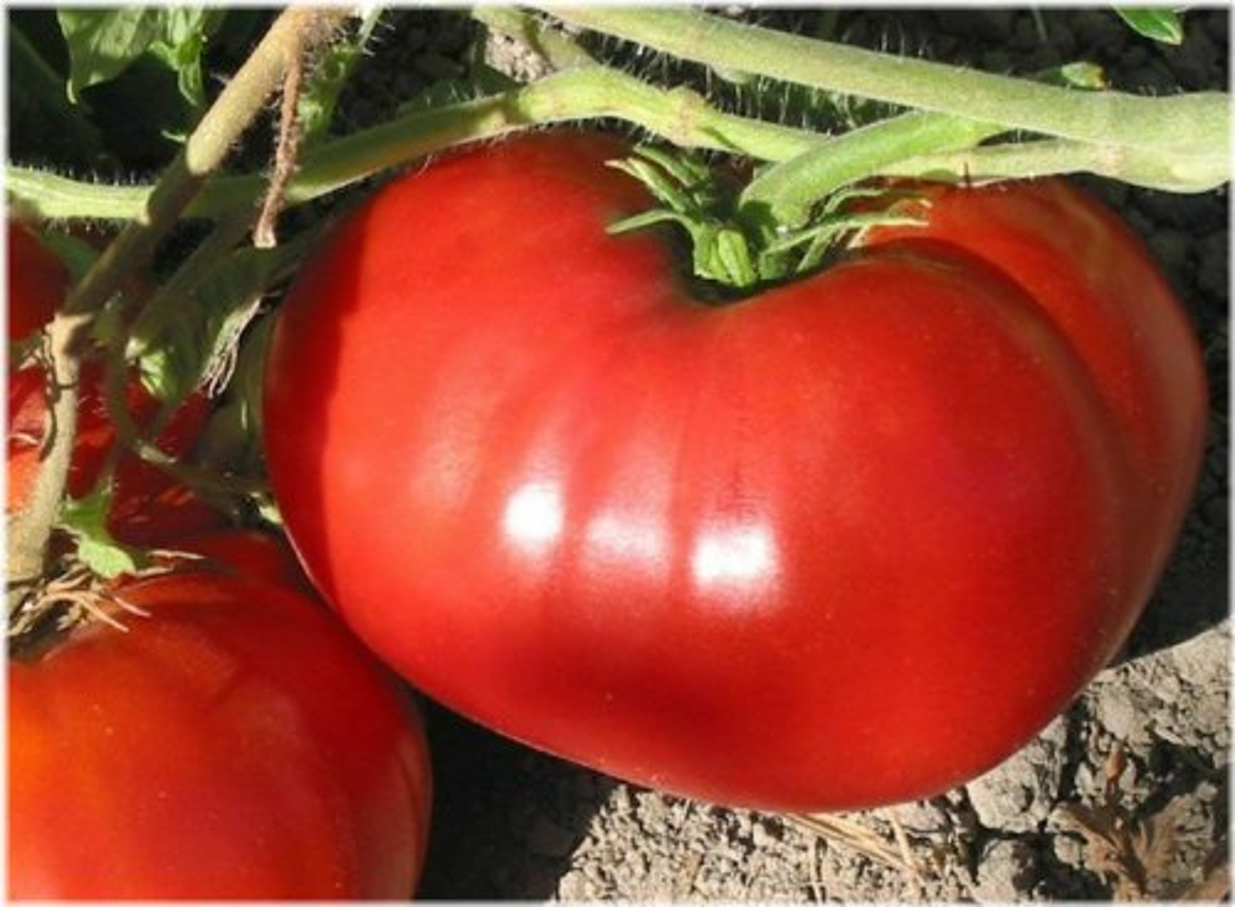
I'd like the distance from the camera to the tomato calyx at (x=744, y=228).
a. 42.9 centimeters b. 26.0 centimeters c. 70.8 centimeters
a

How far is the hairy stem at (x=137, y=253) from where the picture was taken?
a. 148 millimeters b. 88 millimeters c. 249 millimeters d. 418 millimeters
d

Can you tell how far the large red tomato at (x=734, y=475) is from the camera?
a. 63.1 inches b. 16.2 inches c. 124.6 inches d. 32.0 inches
b

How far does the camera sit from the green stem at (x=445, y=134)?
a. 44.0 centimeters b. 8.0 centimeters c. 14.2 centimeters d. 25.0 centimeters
a

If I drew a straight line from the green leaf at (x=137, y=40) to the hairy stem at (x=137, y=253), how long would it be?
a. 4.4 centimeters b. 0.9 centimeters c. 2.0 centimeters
a

